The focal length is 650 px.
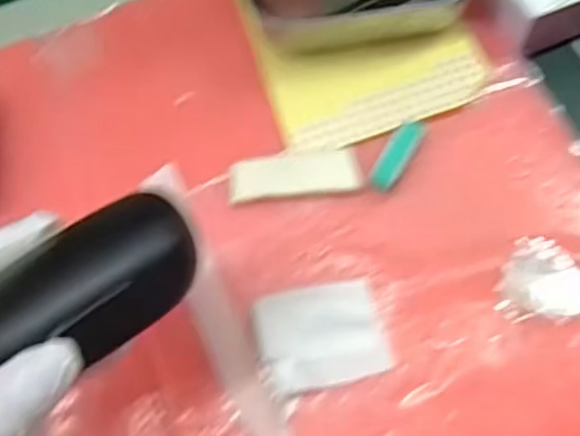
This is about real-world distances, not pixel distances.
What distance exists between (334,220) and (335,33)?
0.354 ft

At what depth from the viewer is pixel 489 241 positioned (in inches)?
13.60

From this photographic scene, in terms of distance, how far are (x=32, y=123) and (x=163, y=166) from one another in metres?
0.08

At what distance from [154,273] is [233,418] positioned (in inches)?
5.20

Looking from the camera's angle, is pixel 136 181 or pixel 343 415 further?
pixel 136 181

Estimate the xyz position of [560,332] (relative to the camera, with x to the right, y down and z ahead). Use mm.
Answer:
(135, 57, 327)

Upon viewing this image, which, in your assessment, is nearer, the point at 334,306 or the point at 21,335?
the point at 21,335

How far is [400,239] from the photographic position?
350 mm

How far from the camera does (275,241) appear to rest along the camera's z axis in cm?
35.0

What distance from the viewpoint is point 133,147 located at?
1.195ft

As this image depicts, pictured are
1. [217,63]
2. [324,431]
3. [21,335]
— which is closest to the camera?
[21,335]

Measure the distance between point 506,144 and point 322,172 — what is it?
0.10m

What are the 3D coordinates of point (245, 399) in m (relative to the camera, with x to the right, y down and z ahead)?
(-0.022, 0.090, 0.327)

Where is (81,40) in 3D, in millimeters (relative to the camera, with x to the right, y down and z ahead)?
(-129, -110, 396)

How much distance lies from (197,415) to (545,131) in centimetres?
24.2

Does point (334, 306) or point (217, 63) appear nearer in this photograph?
point (334, 306)

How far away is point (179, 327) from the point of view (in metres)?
0.34

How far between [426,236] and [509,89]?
10.1 centimetres

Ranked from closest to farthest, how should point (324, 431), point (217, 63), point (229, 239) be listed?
point (324, 431), point (229, 239), point (217, 63)

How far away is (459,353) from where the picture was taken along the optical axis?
1.069 ft

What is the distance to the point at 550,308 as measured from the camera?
1.062 ft

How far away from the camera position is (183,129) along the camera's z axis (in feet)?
1.23

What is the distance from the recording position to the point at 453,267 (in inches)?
13.45
